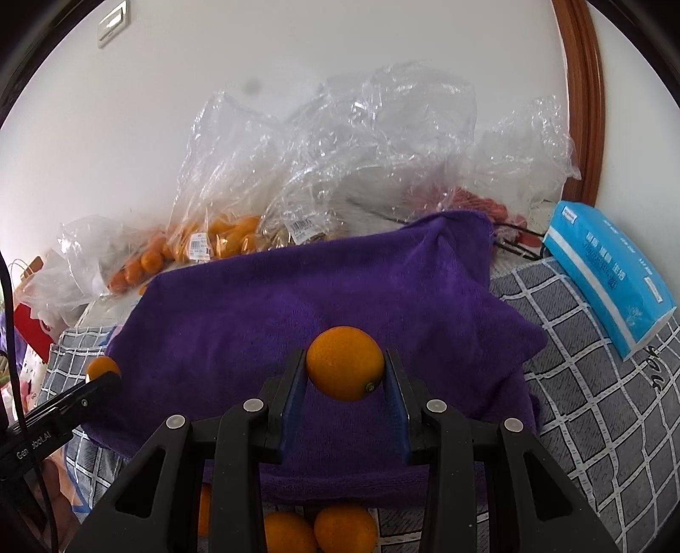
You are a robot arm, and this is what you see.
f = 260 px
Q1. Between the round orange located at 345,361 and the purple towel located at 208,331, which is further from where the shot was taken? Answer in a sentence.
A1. Given the purple towel located at 208,331 and the round orange located at 345,361, the farther one from the lens is the purple towel.

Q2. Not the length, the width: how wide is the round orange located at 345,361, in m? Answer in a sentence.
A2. To grasp the round orange located at 345,361, the gripper must open about 0.03 m.

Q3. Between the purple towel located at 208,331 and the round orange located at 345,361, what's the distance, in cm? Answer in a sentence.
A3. Measured point to point, the purple towel located at 208,331 and the round orange located at 345,361 are 18 cm apart.

